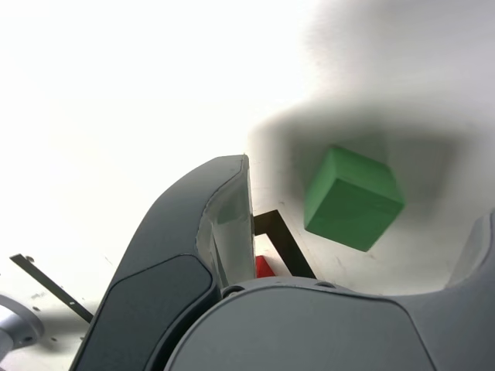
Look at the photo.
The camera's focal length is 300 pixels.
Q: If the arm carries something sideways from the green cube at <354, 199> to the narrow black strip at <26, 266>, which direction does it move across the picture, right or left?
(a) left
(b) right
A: a
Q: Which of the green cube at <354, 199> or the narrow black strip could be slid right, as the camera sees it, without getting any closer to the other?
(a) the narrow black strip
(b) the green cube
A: b
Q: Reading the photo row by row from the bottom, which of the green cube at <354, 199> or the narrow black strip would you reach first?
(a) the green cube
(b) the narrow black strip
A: b
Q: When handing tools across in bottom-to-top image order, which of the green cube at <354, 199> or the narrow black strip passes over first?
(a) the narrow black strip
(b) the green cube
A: a
